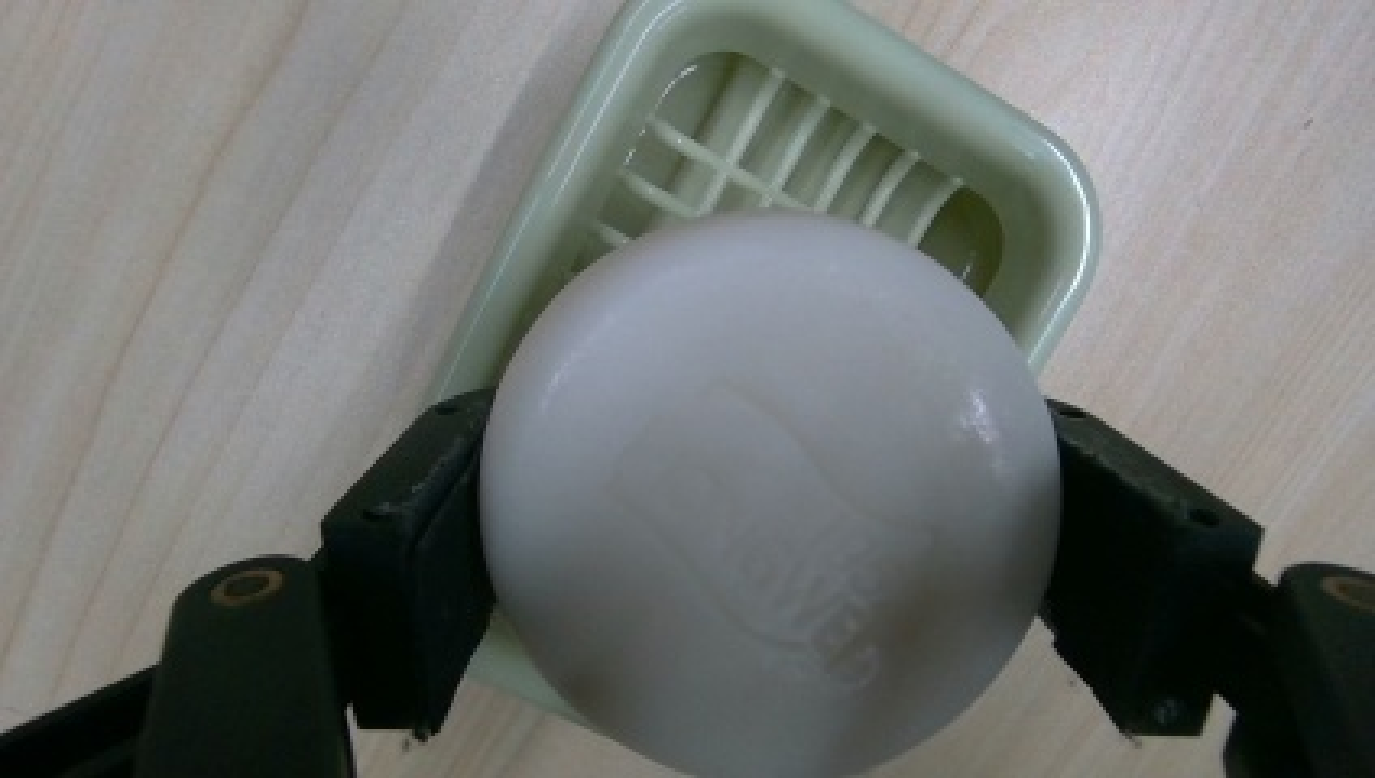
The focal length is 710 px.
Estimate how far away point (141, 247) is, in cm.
13.4
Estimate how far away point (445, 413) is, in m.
0.09
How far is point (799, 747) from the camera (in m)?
0.08
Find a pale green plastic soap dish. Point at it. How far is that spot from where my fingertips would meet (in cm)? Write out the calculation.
Where the fingertips would meet: at (747, 436), depth ≈ 11.4 cm
Pale green plastic soap dish: at (1039, 212), depth ≈ 11.1 cm
Forward = object depth − fingertip depth = 11.1 − 11.4 = -0.3 cm
Right of the fingertips ≈ 4.6 cm
Down from the fingertips ≈ -3.6 cm
Straight-line distance = √(forward² + right² + down²) = √((-0.3)² + 4.6² + (-3.6)²) = 5.8 cm
